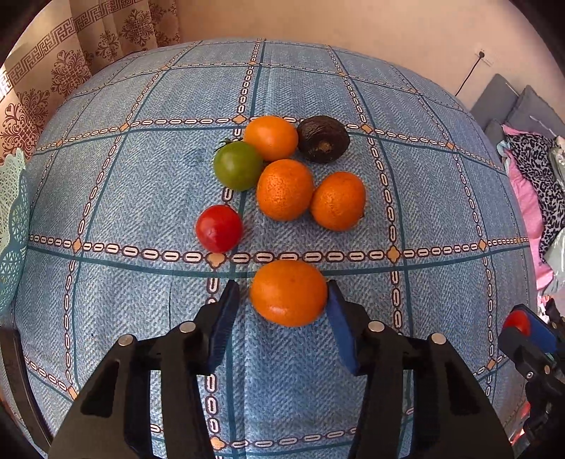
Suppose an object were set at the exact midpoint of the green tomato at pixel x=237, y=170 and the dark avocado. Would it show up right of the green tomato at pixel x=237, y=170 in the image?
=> yes
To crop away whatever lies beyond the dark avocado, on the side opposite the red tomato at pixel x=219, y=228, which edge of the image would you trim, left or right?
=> right
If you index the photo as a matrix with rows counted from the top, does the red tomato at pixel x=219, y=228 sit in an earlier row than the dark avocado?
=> no
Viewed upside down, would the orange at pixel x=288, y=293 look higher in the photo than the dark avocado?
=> yes
